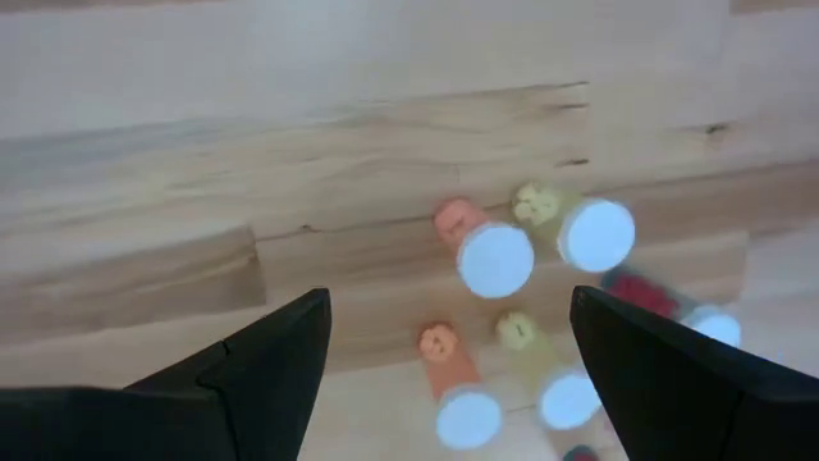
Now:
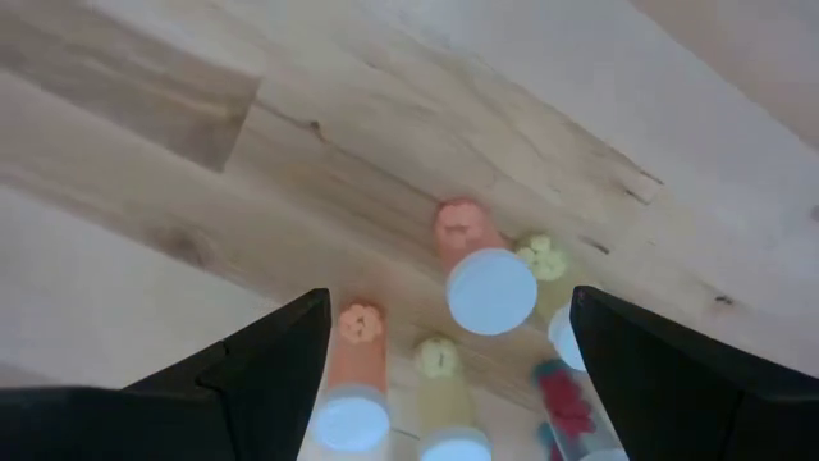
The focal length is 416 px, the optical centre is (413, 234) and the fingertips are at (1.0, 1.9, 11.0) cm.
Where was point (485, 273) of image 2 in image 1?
[480, 250]
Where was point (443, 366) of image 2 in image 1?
[524, 334]
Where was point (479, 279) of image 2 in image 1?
[478, 257]
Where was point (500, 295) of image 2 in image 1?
[502, 257]
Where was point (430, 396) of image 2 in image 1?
[524, 363]
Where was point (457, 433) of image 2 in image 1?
[554, 377]
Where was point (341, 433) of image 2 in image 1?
[462, 432]
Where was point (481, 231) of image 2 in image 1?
[472, 216]
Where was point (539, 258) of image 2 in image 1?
[533, 204]
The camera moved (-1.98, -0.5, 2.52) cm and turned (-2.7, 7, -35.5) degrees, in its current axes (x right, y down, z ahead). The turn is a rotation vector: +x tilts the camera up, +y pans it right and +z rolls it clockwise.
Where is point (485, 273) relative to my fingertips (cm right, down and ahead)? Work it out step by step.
Match in image 1: (480, 250)
Lens distortion: small
Corrected for the turn = (480, 250) rotated by (2.7, -7, 35.5) degrees = (416, 252)
Parallax in x = 416 - 485 = -69 px
Pixels from centre = 416 - 413 = 3 px
Depth = (focal length * move right - pixels from centre * move ahead) / parallax = (416 * (-1.98) - 3 * 2.52) / (-69) = (-823.68 - 7.56) / (-69) = -831.24 / (-69) = 12.0 cm
Right of the camera = (x - centre x) * depth / focal length = (485 - 413) * 12.0 / 416 = 2.1 cm
Down from the camera = (y - centre y) * depth / focal length = (273 - 234) * 12.0 / 416 = 1.1 cm
From the fingertips = (right, down, depth) - fingertips = (2.1, 1.1, 12.0) - (1.0, 1.9, 11.0) = (1.1, -0.8, 1.0) cm
Would the fingertips close on that exact spot? maybe
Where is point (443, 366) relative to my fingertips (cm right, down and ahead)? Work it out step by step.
Match in image 1: (524, 334)
Lens distortion: small
Corrected for the turn = (524, 334) rotated by (2.7, -7, 35.5) degrees = (403, 343)
Parallax in x = 403 - 443 = -40 px
Pixels from centre = 403 - 413 = -10 px
Depth = (focal length * move right - pixels from centre * move ahead) / parallax = (416 * (-1.98) - (-10) * 2.52) / (-40) = (-823.68 - (-25.2)) / (-40) = -798.48 / (-40) = 20.0 cm
Right of the camera = (x - centre x) * depth / focal length = (443 - 413) * 20.0 / 416 = 1.4 cm
Down from the camera = (y - centre y) * depth / focal length = (366 - 234) * 20.0 / 416 = 6.3 cm
From the fingertips = (right, down, depth) - fingertips = (1.4, 6.3, 20.0) - (1.0, 1.9, 11.0) = (0.4, 4.4, 9.0) cm
Would the fingertips close on that exact spot? no
